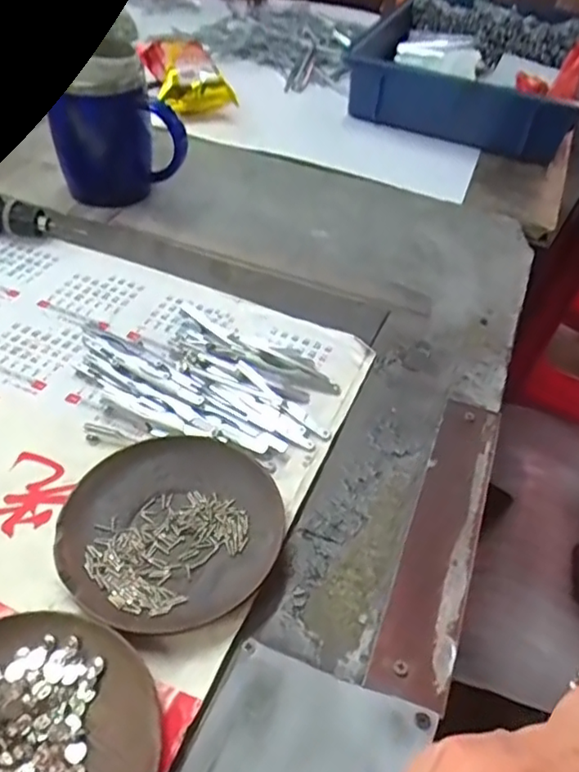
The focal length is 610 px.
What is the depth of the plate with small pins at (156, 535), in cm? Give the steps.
Edge pixels: (54, 535), (285, 535)
Real size ≈ 12.6 cm
Size in pixels = 285 − 54 = 231 px
Distance from the camera = focal length × real size ÷ size in pixels = 610 × 12.6 ÷ 231 = 33.3 cm
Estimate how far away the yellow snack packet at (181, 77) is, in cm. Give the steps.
Edge pixels: (137, 43), (238, 104)
Real size ≈ 14.7 cm
Size in pixels = √((238 − 137)² + (104 − 43)²) = 118 px
Distance from the camera = focal length × real size ÷ size in pixels = 610 × 14.7 ÷ 118 = 76.0 cm
